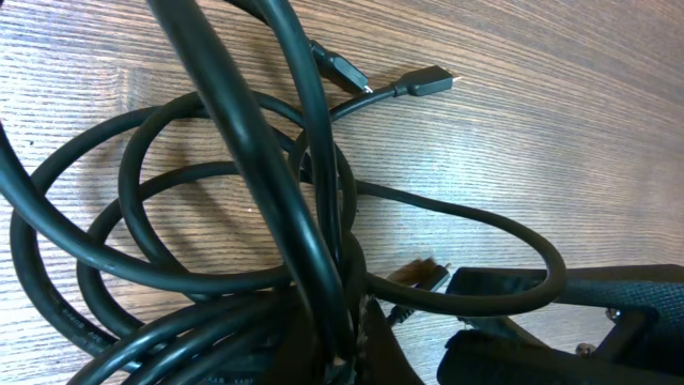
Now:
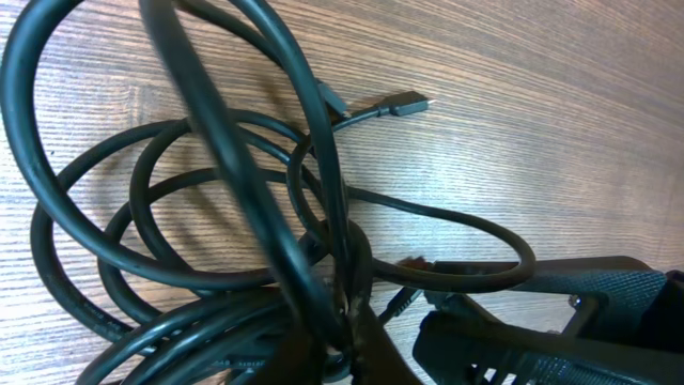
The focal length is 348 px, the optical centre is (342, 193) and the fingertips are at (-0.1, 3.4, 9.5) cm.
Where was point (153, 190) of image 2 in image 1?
[148, 185]
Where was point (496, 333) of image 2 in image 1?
[537, 358]
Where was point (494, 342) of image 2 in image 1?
[534, 370]
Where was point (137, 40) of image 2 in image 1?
[125, 16]
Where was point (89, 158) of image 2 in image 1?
[73, 149]
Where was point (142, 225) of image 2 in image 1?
[133, 222]
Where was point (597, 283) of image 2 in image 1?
[647, 297]
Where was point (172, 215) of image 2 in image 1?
[167, 212]
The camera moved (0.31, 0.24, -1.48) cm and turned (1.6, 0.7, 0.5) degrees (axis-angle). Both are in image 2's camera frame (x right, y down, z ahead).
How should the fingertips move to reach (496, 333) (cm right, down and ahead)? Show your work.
Same point in image 1: (537, 358)
Lens distortion: small
With the camera's turn undone = (537, 358) rotated by (-1.6, -0.7, -0.5) degrees = (536, 367)
Shift in x = 536 - 496 = 40 px
Pixels from centre = 536 - 342 = 194 px
Depth = (focal length × move right - pixels from centre × move ahead) / shift = (348 × 0.31 - 194 × (-1.48)) / 40 = (107.88 - (-287.12)) / 40 = 395 / 40 = 9.9 cm
Right of the camera = (x - centre x) × depth / focal length = (496 - 342) × 9.9 / 348 = 4.4 cm
Down from the camera = (y - centre y) × depth / focal length = (333 - 193) × 9.9 / 348 = 4.0 cm
From the fingertips = (right, down, depth) - fingertips = (4.4, 4.0, 9.9) - (-0.1, 3.4, 9.5) = (4.5, 0.6, 0.4) cm
Would the fingertips close on that exact spot? maybe
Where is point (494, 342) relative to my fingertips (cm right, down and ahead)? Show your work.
Same point in image 1: (534, 370)
Lens distortion: small
With the camera's turn undone = (534, 370) rotated by (-1.6, -0.7, -0.5) degrees = (533, 379)
Shift in x = 533 - 494 = 39 px
Pixels from centre = 533 - 342 = 191 px
Depth = (focal length × move right - pixels from centre × move ahead) / shift = (348 × 0.31 - 191 × (-1.48)) / 39 = (107.88 - (-282.68)) / 39 = 390.56 / 39 = 10.0 cm
Right of the camera = (x - centre x) × depth / focal length = (494 - 342) × 10.0 / 348 = 4.4 cm
Down from the camera = (y - centre y) × depth / focal length = (342 - 193) × 10.0 / 348 = 4.3 cm
From the fingertips = (right, down, depth) - fingertips = (4.4, 4.3, 10.0) - (-0.1, 3.4, 9.5) = (4.5, 0.9, 0.5) cm
Would the fingertips close on that exact spot? maybe
